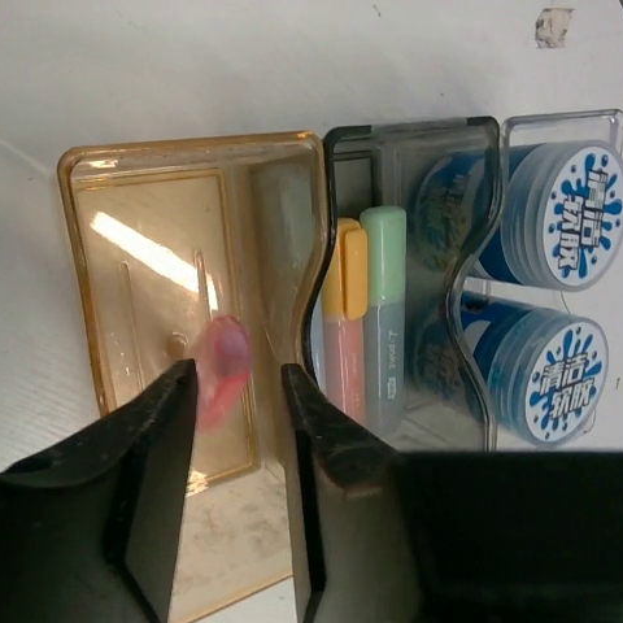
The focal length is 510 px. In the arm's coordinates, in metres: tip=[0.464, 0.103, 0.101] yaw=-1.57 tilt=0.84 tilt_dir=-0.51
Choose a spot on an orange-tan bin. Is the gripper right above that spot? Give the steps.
Orange-tan bin: pixel (131, 234)
Going straight down, the gripper lands at: (157, 327)
Error right in the picture ~ -0.010 m
Error up in the picture ~ 0.039 m
Picture right, in the arm's axes = (cos(yaw), sin(yaw)) = (cos(-1.57), sin(-1.57)) = (0.001, -1.000)
Picture up, in the arm's axes = (-sin(yaw), cos(yaw)) = (1.000, 0.001)
Move = error right * picture right + error up * picture up = -0.010 * (0.001, -1.000) + 0.039 * (1.000, 0.001) = (0.039, 0.010) m
New position = tip + move = (0.464, 0.103) + (0.039, 0.010) = (0.503, 0.113) m
Length of the move = sqrt(0.039**2 + 0.010**2) = 0.040 m
Lined up (within 0.02 m)? 0.040 >= 0.02, so no
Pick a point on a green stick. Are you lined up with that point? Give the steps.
Green stick: pixel (384, 313)
Going straight down, the gripper lands at: (157, 327)
Error right in the picture ~ 0.105 m
Error up in the picture ~ 0.001 m
Picture right, in the arm's axes = (cos(yaw), sin(yaw)) = (cos(-1.57), sin(-1.57)) = (0.001, -1.000)
Picture up, in the arm's axes = (-sin(yaw), cos(yaw)) = (1.000, 0.001)
Move = error right * picture right + error up * picture up = 0.105 * (0.001, -1.000) + 0.001 * (1.000, 0.001) = (0.001, -0.105) m
New position = tip + move = (0.464, 0.103) + (0.001, -0.105) = (0.465, -0.002) m
Length of the move = sqrt(0.001**2 + (-0.105)**2) = 0.105 m
Lined up (within 0.02 m)? 0.105 >= 0.02, so no
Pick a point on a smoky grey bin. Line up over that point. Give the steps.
Smoky grey bin: pixel (408, 135)
Going straight down, the gripper lands at: (157, 327)
Error right in the picture ~ 0.072 m
Error up in the picture ~ 0.074 m
Picture right, in the arm's axes = (cos(yaw), sin(yaw)) = (cos(-1.57), sin(-1.57)) = (0.001, -1.000)
Picture up, in the arm's axes = (-sin(yaw), cos(yaw)) = (1.000, 0.001)
Move = error right * picture right + error up * picture up = 0.072 * (0.001, -1.000) + 0.074 * (1.000, 0.001) = (0.074, -0.072) m
New position = tip + move = (0.464, 0.103) + (0.074, -0.072) = (0.538, 0.031) m
Length of the move = sqrt(0.074**2 + (-0.072)**2) = 0.103 m
Lined up before moving (within 0.02 m)? 0.103 >= 0.02, so no
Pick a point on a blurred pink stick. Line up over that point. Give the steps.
Blurred pink stick: pixel (221, 367)
Going straight down, the gripper lands at: (157, 327)
Error right in the picture ~ 0.021 m
Error up in the picture ~ -0.016 m
Picture right, in the arm's axes = (cos(yaw), sin(yaw)) = (cos(-1.57), sin(-1.57)) = (0.001, -1.000)
Picture up, in the arm's axes = (-sin(yaw), cos(yaw)) = (1.000, 0.001)
Move = error right * picture right + error up * picture up = 0.021 * (0.001, -1.000) + (-0.016) * (1.000, 0.001) = (-0.016, -0.021) m
New position = tip + move = (0.464, 0.103) + (-0.016, -0.021) = (0.448, 0.082) m
Length of the move = sqrt((-0.016)**2 + (-0.021)**2) = 0.026 m
Lined up before moving (within 0.02 m)? 0.026 >= 0.02, so no
